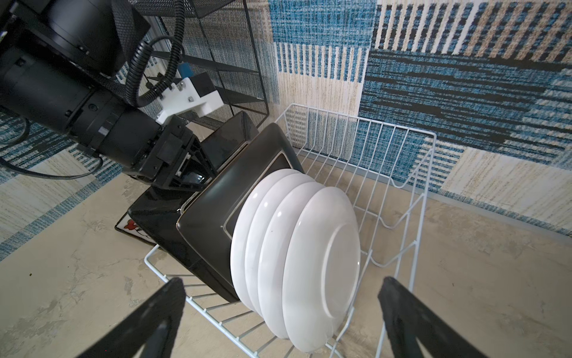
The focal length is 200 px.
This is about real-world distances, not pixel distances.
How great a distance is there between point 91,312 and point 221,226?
0.35 m

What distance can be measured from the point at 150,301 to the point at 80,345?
0.44m

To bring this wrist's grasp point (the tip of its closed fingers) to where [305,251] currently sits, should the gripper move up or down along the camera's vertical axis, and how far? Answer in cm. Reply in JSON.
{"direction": "down", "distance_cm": 2.5}

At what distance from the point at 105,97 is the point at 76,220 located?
0.51m

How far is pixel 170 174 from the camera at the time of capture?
0.688 ft

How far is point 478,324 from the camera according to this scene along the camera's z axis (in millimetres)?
294

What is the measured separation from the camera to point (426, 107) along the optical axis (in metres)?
0.38

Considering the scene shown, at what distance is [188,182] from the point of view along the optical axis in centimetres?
23.7

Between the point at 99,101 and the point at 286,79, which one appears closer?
the point at 99,101

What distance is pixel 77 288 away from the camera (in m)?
0.39

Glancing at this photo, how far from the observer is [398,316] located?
0.08m

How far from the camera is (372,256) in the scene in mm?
372

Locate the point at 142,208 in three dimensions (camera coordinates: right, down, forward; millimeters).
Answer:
(-160, 34, 228)

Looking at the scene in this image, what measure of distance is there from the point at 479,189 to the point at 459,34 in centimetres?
29.1

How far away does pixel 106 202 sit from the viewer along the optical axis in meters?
0.53

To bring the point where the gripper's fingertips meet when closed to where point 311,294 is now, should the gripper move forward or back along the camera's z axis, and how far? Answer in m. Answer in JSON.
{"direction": "forward", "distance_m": 0.123}

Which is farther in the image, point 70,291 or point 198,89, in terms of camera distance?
point 70,291

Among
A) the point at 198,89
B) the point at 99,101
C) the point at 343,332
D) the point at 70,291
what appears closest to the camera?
the point at 99,101

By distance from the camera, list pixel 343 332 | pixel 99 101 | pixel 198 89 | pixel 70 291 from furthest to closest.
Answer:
pixel 70 291
pixel 343 332
pixel 198 89
pixel 99 101

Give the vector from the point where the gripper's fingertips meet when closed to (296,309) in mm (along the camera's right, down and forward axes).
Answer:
(16, 80, 116)

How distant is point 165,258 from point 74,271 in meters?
0.20

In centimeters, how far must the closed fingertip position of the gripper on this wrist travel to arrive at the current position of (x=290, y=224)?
13.2

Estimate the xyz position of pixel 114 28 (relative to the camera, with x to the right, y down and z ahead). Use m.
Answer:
(-0.139, -0.114, 0.165)

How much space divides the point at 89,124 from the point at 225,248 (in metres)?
0.17

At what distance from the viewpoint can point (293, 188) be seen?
10.39 inches

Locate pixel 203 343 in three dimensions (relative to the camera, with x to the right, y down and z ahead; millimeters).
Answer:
(-125, 245, 315)

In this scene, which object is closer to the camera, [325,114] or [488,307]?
[488,307]
